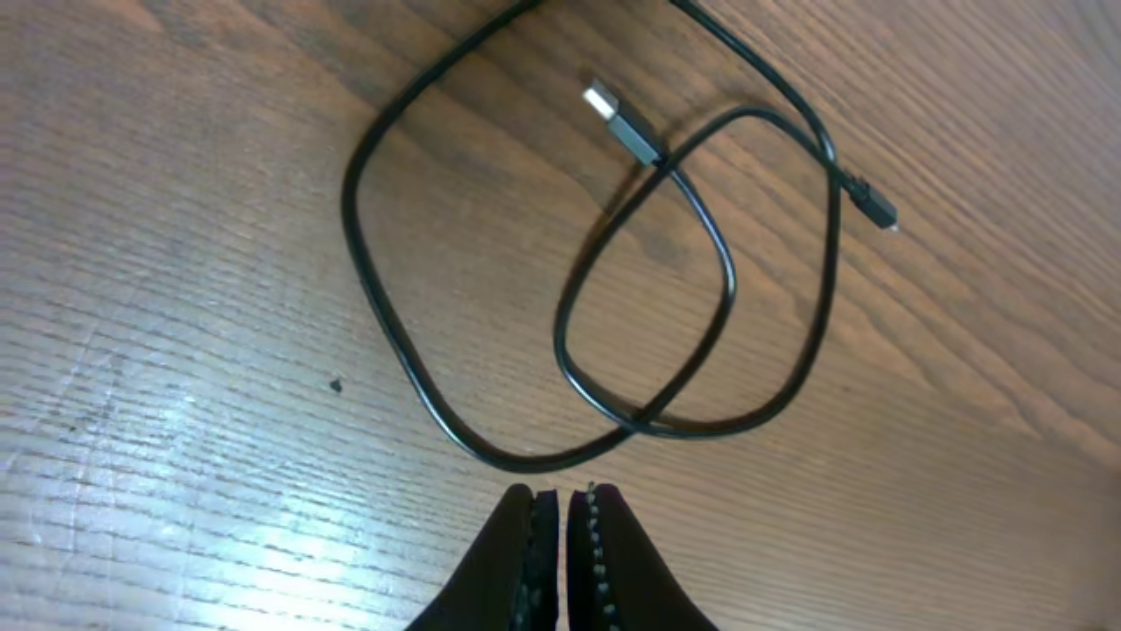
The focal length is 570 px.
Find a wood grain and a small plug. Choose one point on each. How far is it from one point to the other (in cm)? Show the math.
Wood grain: pixel (239, 498), depth ≈ 17.8 cm
Small plug: pixel (627, 125), depth ≈ 19.4 cm
Offset in the image plane ≈ 17.5 cm
Depth offset = 19.4 − 17.8 = 1.6 cm
Straight-line distance = √(offset in the image plane² + depth offset²) = √(17.5² + 1.6²) = 17.6 cm
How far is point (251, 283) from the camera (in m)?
0.170
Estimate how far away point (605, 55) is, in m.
0.198
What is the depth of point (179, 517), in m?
0.173
